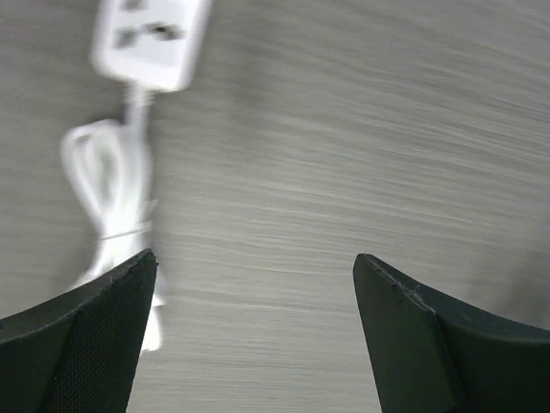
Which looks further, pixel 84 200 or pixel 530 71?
pixel 530 71

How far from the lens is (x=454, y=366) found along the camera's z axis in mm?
73

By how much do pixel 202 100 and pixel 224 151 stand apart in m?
0.037

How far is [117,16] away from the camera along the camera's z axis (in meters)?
0.198

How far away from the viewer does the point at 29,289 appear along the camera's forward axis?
26.9 cm

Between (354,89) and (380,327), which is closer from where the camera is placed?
(380,327)

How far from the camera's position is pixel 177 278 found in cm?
29.0

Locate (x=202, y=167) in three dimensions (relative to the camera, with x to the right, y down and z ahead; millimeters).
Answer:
(-52, -27, 266)

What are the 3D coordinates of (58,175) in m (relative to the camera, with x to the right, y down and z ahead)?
(-0.145, -0.021, 0.248)

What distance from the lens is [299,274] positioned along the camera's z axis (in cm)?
31.2

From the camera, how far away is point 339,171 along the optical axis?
0.289m

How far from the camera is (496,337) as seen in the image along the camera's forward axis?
6.3 centimetres

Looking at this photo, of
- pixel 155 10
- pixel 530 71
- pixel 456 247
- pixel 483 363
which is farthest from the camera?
pixel 456 247

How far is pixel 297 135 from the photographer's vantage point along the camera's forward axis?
273 millimetres

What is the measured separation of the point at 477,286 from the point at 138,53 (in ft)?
1.136

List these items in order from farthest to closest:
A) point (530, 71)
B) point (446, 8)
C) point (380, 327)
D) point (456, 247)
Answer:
point (456, 247) > point (530, 71) > point (446, 8) > point (380, 327)

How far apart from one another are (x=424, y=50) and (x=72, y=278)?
0.305 metres

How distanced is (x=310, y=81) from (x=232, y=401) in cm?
28.6

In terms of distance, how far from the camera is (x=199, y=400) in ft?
1.095

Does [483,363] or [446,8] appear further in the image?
[446,8]

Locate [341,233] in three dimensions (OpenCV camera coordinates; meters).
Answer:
(0.053, 0.022, 0.307)

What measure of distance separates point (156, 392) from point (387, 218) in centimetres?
24.7

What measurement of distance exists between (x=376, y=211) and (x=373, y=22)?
0.458 feet
